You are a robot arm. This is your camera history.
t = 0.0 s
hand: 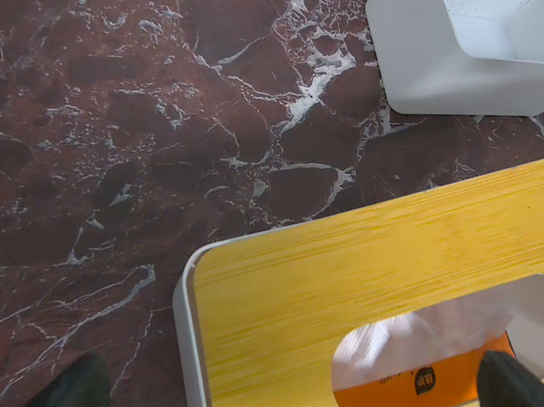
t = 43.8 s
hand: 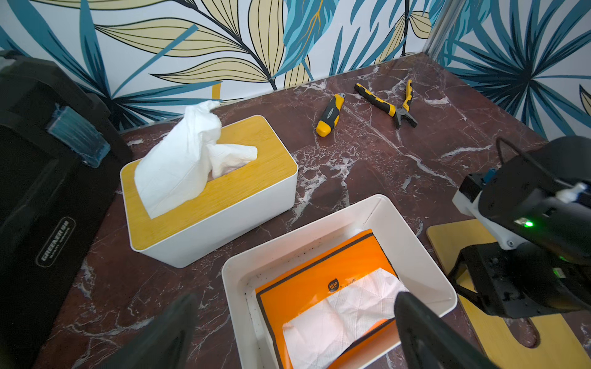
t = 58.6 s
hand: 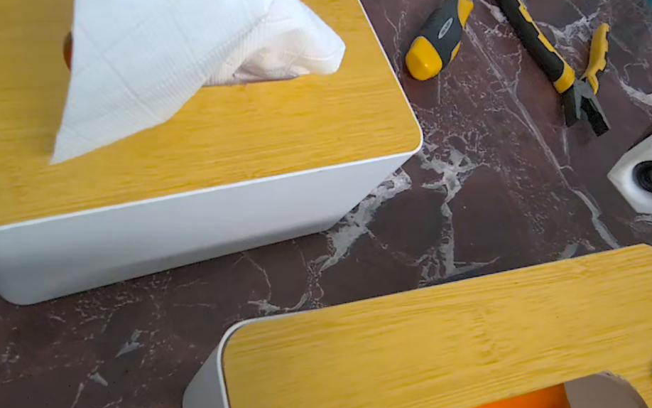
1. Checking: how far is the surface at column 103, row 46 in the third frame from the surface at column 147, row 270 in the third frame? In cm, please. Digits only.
14.1
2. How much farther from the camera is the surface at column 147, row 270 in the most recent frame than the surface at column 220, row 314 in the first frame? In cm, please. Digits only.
7.4
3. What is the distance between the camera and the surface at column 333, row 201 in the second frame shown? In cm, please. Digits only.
36.7
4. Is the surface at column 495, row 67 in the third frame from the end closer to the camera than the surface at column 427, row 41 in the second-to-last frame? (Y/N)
Y
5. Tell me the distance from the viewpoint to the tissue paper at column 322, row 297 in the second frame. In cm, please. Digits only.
21.3
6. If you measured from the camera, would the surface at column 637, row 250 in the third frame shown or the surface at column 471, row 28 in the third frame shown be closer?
surface at column 637, row 250 in the third frame shown
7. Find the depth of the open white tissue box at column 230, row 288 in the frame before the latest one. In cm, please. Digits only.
22.0
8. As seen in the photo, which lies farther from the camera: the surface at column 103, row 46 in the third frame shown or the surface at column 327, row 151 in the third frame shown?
surface at column 327, row 151 in the third frame shown
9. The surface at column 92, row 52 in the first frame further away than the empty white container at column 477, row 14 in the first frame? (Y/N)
N
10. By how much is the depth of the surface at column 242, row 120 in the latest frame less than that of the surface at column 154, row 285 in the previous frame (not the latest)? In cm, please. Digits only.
8.2
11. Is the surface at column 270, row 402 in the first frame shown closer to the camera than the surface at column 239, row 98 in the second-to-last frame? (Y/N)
Y
